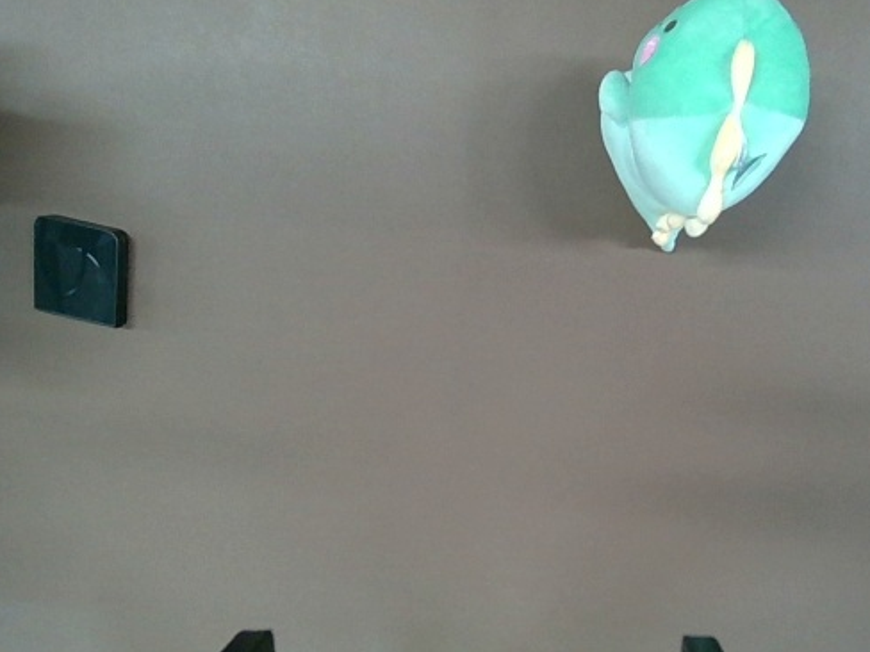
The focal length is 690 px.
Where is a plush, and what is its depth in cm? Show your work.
Position in the image: (706, 113)
Edges: (646, 35), (763, 179)
Span in the image = √((763 − 646)² + (179 − 35)²) = 186 px
Physical span ≈ 10.7 cm
Depth = focal length × physical span ÷ span in the image = 690 × 10.7 ÷ 186 = 39.7 cm
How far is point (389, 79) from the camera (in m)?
0.54
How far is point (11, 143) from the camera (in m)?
0.57
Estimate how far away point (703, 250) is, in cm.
57.0
